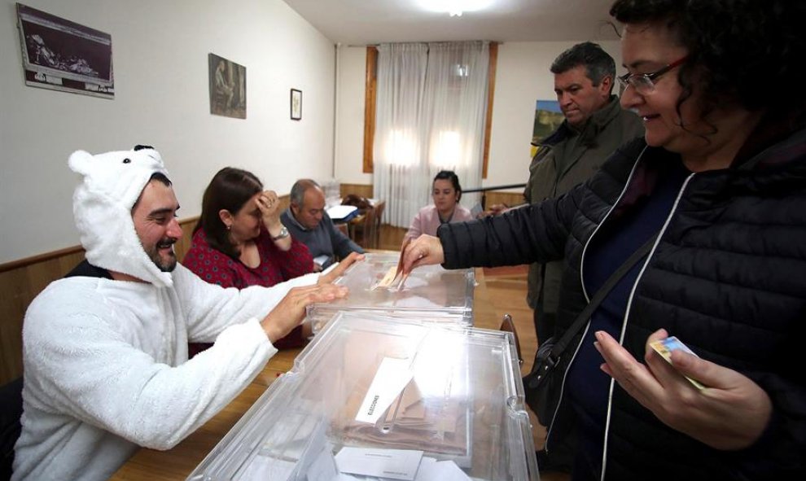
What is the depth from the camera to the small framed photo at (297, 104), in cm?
417.6
